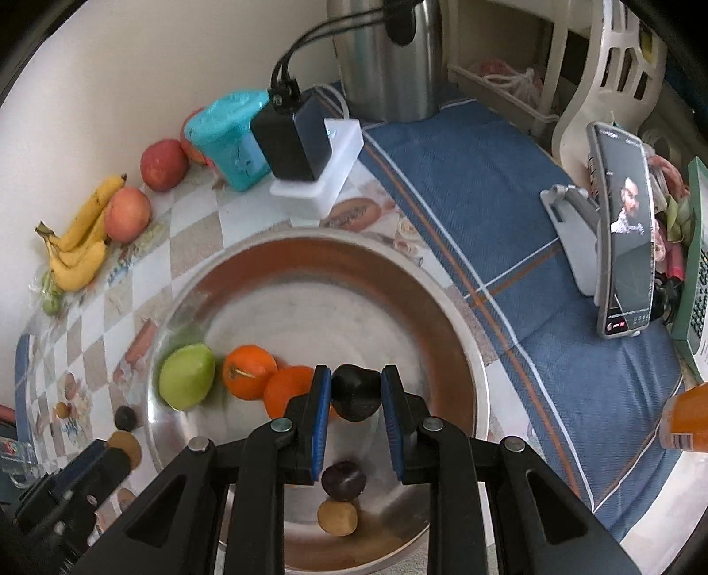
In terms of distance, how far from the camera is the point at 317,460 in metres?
0.072

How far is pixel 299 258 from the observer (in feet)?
0.622

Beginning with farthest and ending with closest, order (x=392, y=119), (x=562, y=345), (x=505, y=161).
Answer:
1. (x=392, y=119)
2. (x=505, y=161)
3. (x=562, y=345)

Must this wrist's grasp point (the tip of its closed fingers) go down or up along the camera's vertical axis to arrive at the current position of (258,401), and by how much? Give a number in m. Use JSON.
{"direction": "down", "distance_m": 0.033}

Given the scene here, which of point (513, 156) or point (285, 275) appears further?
point (513, 156)

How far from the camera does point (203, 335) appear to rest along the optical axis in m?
0.193

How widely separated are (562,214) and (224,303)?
31.0 centimetres

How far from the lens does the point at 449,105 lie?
0.272 m

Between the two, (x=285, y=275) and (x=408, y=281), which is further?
(x=285, y=275)

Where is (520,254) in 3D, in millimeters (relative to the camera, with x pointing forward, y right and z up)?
(186, 135, 40)

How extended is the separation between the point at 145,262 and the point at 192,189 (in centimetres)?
10.9

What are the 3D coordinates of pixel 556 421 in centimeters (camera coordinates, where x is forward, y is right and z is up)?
(13.7, 14.2, -8.2)

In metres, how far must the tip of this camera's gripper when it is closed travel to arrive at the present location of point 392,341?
0.054

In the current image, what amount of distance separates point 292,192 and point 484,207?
16.4 centimetres

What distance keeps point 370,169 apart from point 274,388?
21.0 cm

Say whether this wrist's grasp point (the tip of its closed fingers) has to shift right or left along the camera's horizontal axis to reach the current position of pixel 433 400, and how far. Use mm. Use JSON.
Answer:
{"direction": "right", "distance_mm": 48}

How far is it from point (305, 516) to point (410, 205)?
254mm

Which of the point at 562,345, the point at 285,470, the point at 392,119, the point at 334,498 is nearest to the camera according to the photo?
the point at 285,470

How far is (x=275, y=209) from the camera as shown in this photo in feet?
0.783

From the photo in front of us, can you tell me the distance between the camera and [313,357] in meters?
0.183

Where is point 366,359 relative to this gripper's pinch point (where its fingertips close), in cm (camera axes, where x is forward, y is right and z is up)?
(4.7, 0.8, 0.0)

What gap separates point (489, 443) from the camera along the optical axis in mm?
74

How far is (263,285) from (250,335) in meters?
0.039

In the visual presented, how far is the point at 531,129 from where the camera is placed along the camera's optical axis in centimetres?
26.4

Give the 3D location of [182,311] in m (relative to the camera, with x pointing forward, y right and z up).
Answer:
(0.180, -0.132, -0.006)

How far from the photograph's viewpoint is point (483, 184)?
21.5 cm

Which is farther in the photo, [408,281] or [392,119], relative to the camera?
[392,119]
